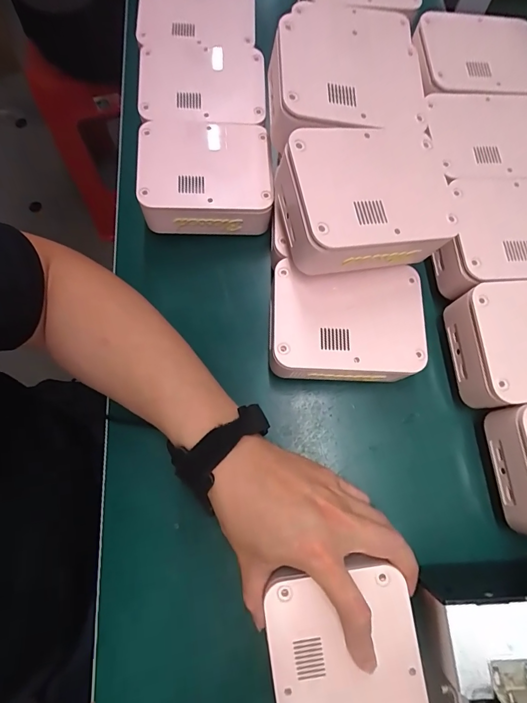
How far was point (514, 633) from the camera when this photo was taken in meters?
0.231

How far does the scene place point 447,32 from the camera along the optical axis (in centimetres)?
38.5

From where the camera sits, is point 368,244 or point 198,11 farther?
point 198,11

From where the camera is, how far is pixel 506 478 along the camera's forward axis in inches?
11.87

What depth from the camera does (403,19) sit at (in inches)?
15.82

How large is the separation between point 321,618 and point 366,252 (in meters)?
0.257

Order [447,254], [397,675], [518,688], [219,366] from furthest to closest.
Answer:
[219,366]
[447,254]
[397,675]
[518,688]

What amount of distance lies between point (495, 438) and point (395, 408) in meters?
0.080

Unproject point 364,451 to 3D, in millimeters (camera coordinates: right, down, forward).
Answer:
(90, 89, 341)

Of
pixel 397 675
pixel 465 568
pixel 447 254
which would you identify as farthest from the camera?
pixel 447 254

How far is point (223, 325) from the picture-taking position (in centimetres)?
40.2

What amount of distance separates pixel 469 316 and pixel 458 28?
305mm

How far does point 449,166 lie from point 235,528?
349mm

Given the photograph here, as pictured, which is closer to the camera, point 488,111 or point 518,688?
point 518,688

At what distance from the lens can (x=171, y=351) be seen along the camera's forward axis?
30.4 centimetres

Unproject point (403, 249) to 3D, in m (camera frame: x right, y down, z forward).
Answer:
(0.107, -0.078, 0.295)

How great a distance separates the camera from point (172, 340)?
0.313 metres

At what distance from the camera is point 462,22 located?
1.291 feet

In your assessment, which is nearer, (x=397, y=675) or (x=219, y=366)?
(x=397, y=675)

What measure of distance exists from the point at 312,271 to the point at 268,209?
0.099m

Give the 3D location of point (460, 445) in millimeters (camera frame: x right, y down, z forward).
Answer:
(173, 83, 340)

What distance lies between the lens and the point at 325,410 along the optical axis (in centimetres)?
35.3
